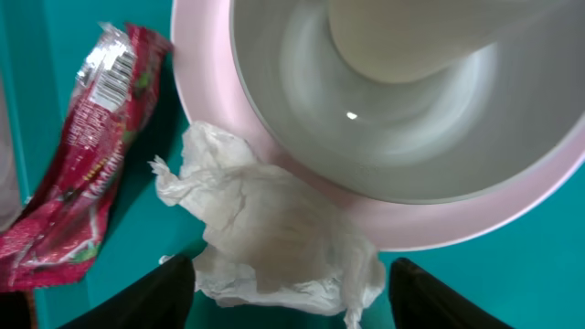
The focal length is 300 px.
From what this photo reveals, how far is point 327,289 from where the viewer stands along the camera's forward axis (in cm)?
11.0

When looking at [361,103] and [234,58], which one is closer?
[234,58]

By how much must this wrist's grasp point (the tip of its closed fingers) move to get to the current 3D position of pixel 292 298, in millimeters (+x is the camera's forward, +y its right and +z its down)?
(16, 1, 16)

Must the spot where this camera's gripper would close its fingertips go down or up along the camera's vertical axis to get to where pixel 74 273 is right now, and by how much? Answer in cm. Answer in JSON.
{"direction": "down", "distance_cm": 2.1}

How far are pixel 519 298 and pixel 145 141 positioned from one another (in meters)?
0.197

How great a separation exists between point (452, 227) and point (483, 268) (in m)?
0.037

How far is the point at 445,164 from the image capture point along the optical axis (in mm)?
119

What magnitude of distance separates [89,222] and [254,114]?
3.62 inches

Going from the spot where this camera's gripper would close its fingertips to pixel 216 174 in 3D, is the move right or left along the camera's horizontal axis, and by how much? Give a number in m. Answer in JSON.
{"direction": "left", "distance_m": 0.026}

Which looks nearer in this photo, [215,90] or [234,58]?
[234,58]

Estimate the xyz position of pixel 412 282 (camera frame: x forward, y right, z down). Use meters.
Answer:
(0.078, 0.032, 0.031)

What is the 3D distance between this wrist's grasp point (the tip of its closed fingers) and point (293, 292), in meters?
0.019

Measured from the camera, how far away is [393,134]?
13.6cm

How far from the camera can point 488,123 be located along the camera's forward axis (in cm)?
12.2

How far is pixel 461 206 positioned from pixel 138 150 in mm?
156

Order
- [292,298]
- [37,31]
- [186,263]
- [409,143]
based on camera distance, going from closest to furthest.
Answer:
[186,263] → [292,298] → [409,143] → [37,31]

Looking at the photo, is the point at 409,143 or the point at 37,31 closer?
the point at 409,143

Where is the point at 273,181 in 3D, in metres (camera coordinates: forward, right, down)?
(0.105, -0.007, 0.006)

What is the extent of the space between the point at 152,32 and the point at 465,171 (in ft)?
0.402

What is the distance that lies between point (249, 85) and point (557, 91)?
104 mm

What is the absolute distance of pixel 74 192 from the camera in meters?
0.122

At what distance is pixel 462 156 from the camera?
11.7cm

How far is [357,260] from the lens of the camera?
0.350 ft

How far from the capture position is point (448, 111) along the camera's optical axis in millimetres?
133

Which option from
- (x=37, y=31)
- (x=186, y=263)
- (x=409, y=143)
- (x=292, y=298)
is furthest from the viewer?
(x=37, y=31)

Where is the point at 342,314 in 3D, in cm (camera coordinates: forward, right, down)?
(14.2, 2.4, 7.2)

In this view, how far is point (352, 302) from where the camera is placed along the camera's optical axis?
0.354ft
